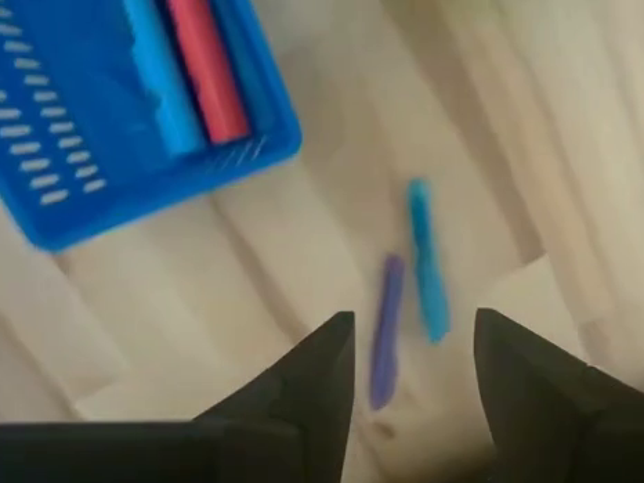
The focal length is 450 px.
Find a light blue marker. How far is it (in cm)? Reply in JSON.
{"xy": [423, 263], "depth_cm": 24.0}
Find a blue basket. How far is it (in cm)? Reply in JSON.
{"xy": [61, 165], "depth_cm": 19.4}
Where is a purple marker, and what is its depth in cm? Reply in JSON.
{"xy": [386, 332], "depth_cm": 25.1}
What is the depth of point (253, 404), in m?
0.061
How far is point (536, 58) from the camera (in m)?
0.217
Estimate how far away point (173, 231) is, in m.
0.231
